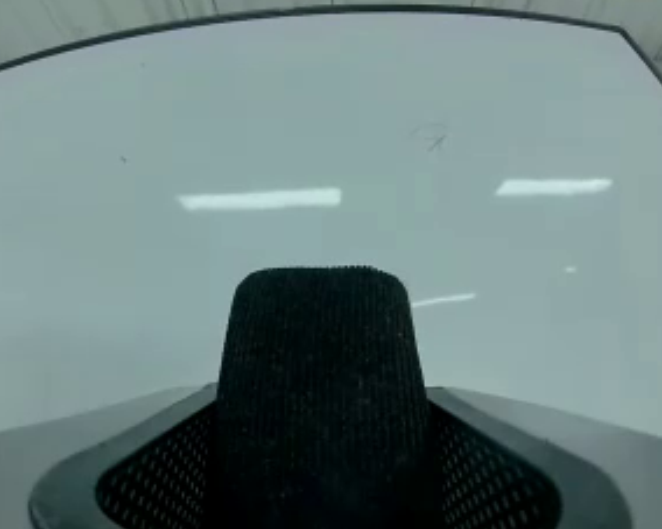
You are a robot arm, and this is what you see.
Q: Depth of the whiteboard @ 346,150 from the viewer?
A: about 34.5 cm
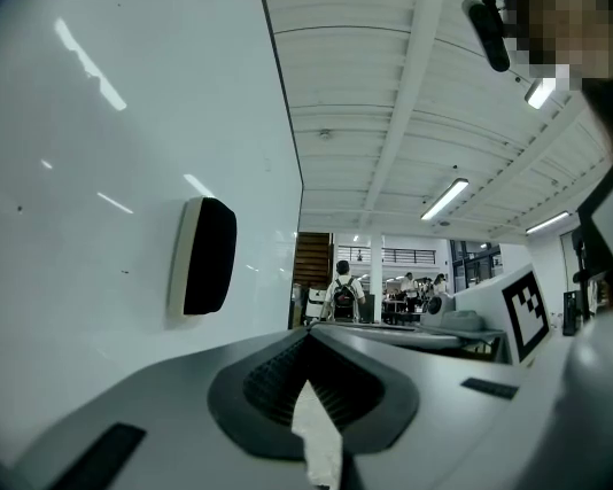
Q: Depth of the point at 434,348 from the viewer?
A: about 8.3 cm
